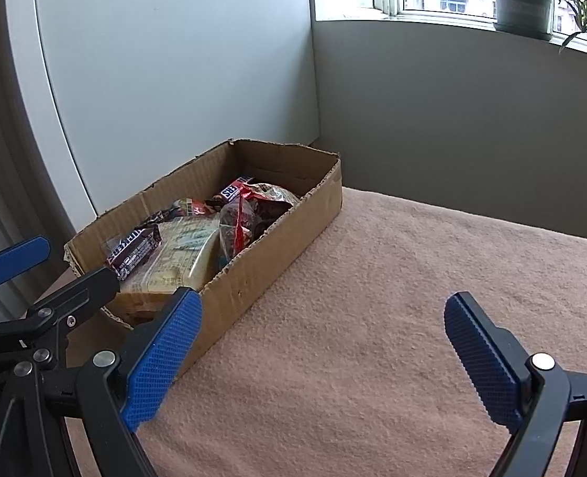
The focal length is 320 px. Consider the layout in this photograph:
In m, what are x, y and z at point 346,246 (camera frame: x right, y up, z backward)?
(0.051, -0.008, -0.306)

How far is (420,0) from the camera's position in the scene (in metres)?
1.042

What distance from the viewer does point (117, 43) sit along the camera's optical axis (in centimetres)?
30.1

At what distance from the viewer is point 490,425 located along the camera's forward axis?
0.505 ft

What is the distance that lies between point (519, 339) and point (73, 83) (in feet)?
1.645

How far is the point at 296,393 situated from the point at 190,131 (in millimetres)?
407

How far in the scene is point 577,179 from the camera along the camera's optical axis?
1.732 ft

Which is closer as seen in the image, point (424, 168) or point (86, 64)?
point (86, 64)

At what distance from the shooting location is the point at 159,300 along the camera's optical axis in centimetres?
22.6

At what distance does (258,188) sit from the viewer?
0.995 ft

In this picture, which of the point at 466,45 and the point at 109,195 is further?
the point at 466,45

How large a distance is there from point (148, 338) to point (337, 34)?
0.764 metres

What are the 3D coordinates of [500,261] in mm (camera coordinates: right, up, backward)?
(194, -26, -260)

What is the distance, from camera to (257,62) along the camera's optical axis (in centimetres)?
54.2

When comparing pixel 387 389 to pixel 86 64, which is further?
pixel 86 64

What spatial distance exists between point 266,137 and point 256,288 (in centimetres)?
45.9

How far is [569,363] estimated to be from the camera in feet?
0.540
